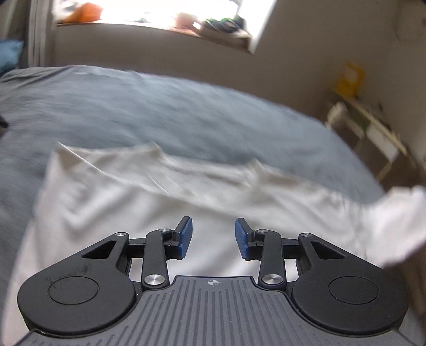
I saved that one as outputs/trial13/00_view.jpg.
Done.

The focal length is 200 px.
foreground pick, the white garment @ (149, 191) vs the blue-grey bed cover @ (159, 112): the white garment
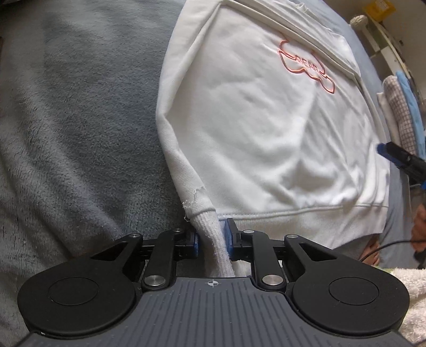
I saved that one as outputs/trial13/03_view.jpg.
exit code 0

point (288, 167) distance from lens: 19 cm
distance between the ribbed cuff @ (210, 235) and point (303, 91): 23 cm
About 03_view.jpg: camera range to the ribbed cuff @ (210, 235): 12 cm
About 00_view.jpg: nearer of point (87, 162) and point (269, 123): point (87, 162)
